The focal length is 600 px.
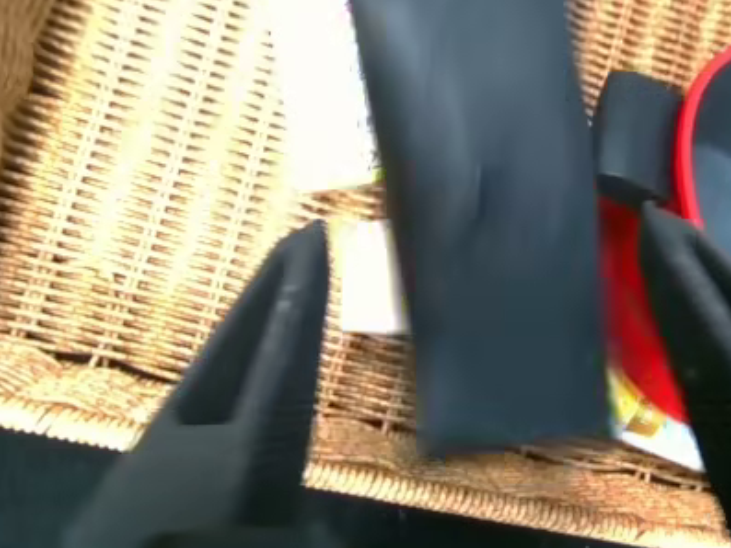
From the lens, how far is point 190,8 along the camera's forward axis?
247 mm

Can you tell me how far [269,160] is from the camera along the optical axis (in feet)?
0.815

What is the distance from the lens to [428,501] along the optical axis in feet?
0.634

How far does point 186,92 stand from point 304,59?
52 millimetres

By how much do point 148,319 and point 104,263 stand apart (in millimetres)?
27

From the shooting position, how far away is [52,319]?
0.239 m

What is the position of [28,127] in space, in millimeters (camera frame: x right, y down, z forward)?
(-127, -56, 239)

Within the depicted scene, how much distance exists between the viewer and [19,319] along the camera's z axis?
0.238m

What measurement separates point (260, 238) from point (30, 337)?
0.092m

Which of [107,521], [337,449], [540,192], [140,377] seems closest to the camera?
[107,521]

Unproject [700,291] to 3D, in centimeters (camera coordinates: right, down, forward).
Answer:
(4.9, 0.3, 8.2)

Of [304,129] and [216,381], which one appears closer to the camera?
[216,381]

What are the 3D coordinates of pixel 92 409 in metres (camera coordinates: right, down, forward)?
(-0.083, 0.042, 0.195)

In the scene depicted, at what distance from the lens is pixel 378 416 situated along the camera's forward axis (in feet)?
0.825

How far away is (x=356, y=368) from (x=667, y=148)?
14.7 centimetres

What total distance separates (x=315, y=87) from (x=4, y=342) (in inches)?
5.89

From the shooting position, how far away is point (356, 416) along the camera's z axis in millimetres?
250

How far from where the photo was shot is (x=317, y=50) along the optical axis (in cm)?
23.1

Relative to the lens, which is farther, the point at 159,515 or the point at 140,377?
the point at 140,377

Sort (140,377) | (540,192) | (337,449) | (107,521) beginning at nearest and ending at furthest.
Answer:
1. (107,521)
2. (540,192)
3. (337,449)
4. (140,377)

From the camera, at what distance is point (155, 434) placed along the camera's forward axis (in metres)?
0.079

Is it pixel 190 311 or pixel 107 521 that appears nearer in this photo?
pixel 107 521

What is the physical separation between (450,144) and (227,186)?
0.346 ft
